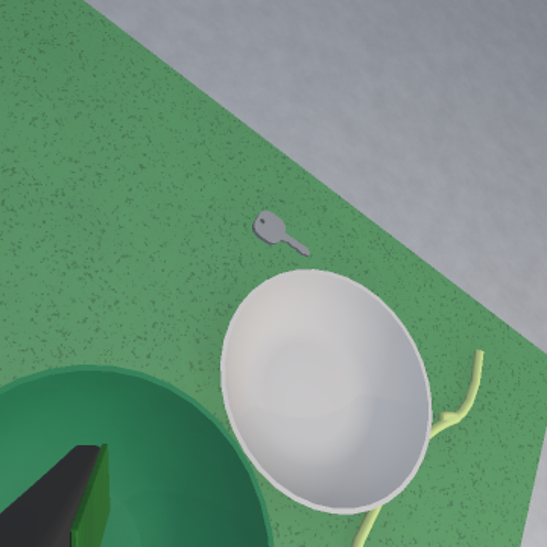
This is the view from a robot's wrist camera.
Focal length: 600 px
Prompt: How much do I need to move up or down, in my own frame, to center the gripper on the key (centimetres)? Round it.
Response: Go 2 centimetres up.

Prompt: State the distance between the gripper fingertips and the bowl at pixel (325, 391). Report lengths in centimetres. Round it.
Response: My estimate: 28 centimetres.

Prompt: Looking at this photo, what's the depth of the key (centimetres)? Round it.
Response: The key sits about 44 centimetres away.

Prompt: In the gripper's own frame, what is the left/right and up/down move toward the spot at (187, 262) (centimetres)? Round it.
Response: Move 5 centimetres left and 0 centimetres up to align with the spot at (187, 262).

